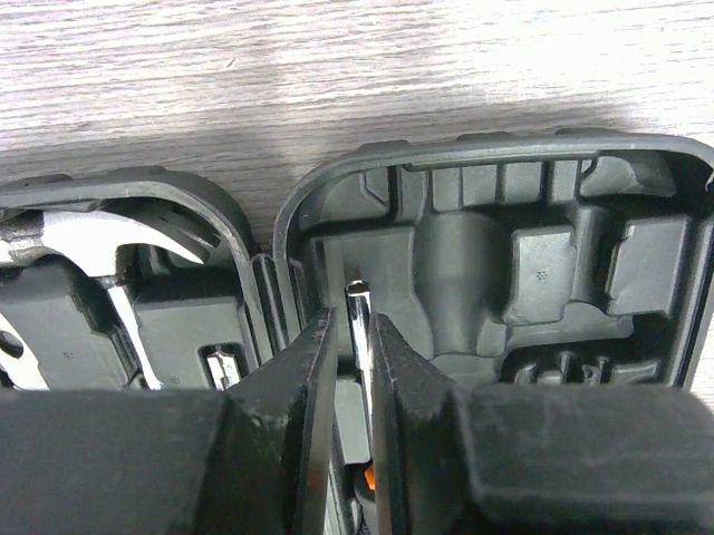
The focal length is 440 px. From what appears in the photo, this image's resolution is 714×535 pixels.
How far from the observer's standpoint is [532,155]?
4.92 inches

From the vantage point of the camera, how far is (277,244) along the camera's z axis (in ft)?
0.432

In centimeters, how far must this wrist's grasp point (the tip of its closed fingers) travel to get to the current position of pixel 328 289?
1.3

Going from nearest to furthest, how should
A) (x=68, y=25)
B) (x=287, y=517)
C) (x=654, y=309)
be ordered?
(x=287, y=517), (x=68, y=25), (x=654, y=309)

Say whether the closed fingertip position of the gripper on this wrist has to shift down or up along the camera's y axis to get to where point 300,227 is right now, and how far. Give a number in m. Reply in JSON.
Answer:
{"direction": "up", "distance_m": 0.031}

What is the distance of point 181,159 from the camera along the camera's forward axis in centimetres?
14.9

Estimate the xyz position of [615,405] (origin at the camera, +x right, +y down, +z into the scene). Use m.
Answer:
(0.021, 0.011, 0.035)

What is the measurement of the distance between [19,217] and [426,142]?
0.432 feet

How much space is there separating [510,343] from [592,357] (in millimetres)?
33

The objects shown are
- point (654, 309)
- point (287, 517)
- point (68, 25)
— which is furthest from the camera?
point (654, 309)

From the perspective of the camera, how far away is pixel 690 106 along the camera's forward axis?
0.143 meters

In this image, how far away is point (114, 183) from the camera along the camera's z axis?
0.122m

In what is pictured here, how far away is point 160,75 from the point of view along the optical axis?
136 millimetres

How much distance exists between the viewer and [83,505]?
30 millimetres

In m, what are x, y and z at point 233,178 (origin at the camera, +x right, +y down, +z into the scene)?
(-0.043, -0.032, 0.152)

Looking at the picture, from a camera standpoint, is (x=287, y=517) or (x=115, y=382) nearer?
(x=287, y=517)

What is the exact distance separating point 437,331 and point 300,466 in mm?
103

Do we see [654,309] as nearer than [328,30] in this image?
No

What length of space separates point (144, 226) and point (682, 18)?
175mm

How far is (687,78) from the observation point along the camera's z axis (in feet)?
0.456

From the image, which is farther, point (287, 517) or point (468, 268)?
point (468, 268)

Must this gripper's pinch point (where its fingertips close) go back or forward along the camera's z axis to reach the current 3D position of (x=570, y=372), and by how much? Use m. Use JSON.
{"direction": "forward", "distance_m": 0.026}

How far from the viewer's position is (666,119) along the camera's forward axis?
145 millimetres

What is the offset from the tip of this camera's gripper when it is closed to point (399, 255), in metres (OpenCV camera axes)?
(0.017, -0.022, 0.000)

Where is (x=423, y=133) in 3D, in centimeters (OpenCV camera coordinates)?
(2.2, -4.6, 14.6)

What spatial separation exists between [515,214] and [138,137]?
129mm

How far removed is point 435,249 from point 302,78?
0.070m
